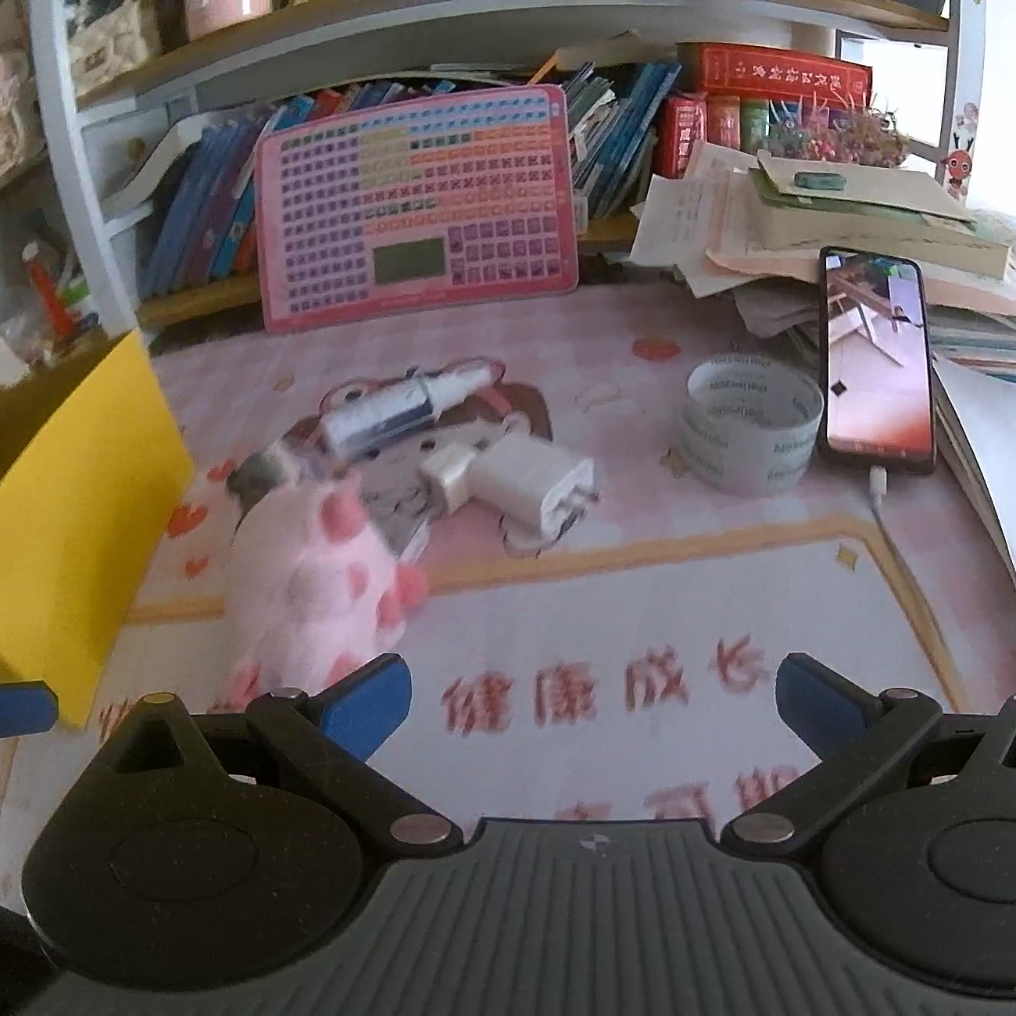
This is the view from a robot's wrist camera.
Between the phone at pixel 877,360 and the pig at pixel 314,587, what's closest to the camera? The pig is closer to the camera.
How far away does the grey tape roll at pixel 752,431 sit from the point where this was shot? Looks like 288 millimeters.
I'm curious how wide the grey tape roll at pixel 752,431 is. That'd be about 74 millimeters.
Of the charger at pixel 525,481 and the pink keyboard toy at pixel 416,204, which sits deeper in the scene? I think the pink keyboard toy.
